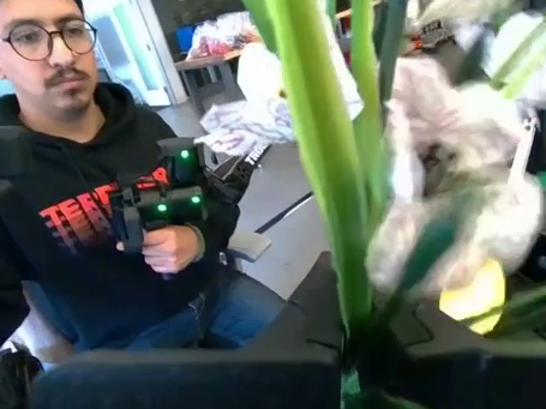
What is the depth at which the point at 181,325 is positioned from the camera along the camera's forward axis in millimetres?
794

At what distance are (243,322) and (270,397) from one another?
32.08 inches

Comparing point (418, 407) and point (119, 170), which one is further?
point (119, 170)

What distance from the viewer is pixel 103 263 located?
674 mm

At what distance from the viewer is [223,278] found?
34.40 inches

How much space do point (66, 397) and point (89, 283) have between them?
0.711m

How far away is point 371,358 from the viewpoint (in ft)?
0.245

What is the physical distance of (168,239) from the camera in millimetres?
529

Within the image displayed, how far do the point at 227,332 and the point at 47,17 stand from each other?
624mm

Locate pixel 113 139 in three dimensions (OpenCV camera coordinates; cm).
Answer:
(-26.2, -10.7, 65.9)

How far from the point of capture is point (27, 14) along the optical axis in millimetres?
522

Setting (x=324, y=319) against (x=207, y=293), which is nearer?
(x=324, y=319)

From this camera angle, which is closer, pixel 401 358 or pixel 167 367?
pixel 167 367

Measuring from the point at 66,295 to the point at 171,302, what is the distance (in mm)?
180

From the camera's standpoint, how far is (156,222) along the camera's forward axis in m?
0.532

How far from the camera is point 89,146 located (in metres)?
0.641

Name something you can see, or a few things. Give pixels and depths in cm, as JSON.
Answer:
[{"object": "dark hoodie", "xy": [73, 221], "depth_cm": 62.9}]

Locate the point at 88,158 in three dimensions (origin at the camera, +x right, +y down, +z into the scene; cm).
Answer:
(-29.5, -7.3, 64.2)
